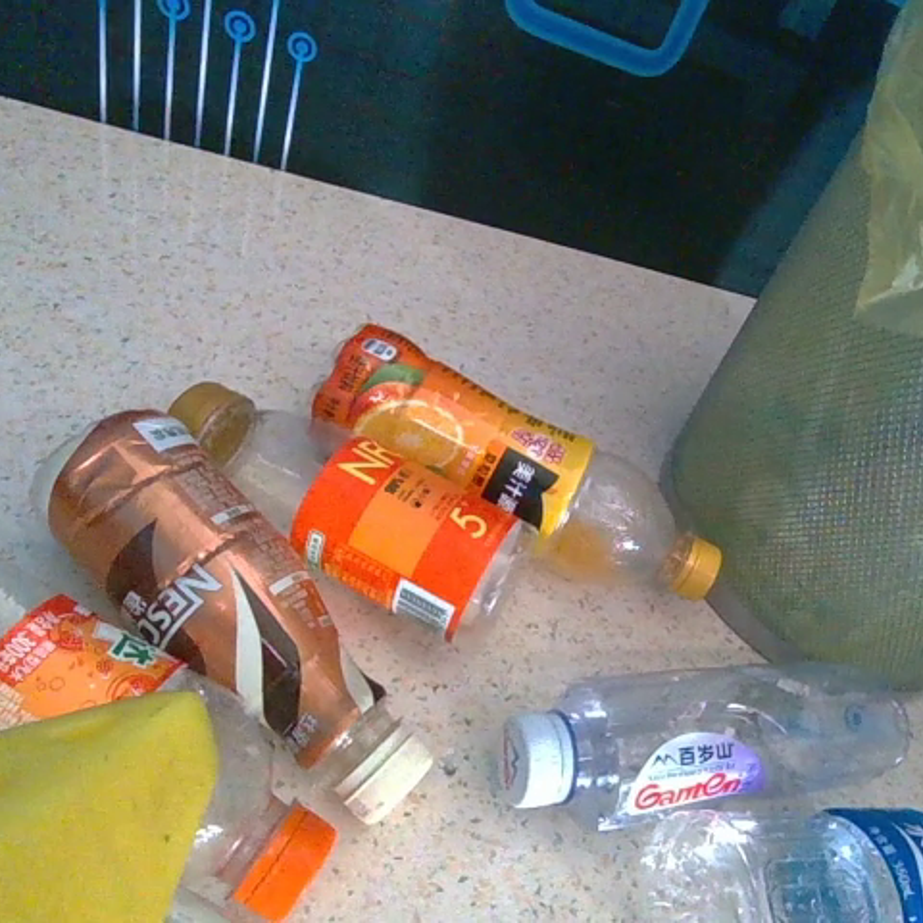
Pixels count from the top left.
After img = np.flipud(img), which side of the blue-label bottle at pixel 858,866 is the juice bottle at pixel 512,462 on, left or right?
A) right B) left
B

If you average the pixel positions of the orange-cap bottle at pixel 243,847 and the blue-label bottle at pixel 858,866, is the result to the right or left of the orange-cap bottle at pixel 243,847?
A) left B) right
B

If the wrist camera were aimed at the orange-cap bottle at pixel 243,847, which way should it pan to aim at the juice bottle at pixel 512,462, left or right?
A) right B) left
A

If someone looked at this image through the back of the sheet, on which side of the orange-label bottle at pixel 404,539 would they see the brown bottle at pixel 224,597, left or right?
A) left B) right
B

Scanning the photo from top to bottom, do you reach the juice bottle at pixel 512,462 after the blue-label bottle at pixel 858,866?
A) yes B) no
B

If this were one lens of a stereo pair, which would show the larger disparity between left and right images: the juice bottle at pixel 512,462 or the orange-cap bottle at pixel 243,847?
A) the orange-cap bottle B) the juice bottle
A

